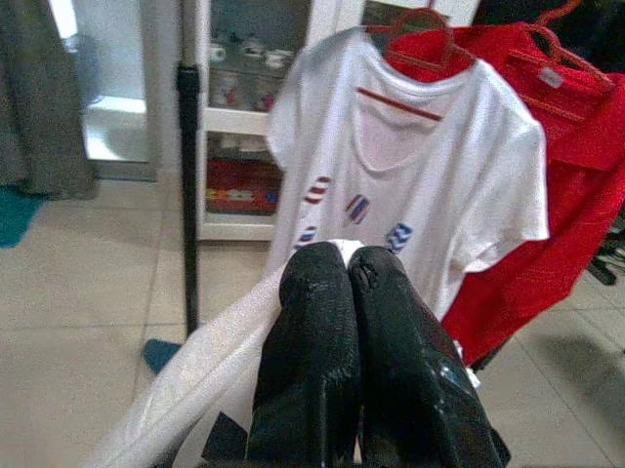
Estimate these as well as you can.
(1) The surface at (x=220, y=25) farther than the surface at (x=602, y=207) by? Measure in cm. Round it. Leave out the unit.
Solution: 44
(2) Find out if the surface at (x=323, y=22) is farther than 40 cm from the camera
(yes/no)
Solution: Yes.
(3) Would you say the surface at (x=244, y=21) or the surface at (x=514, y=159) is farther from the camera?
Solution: surface at (x=244, y=21)
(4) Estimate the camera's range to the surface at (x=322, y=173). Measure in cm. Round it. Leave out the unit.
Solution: 61
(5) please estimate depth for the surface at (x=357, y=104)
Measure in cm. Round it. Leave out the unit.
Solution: 55
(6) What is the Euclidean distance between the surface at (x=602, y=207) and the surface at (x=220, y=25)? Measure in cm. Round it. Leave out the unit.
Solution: 88
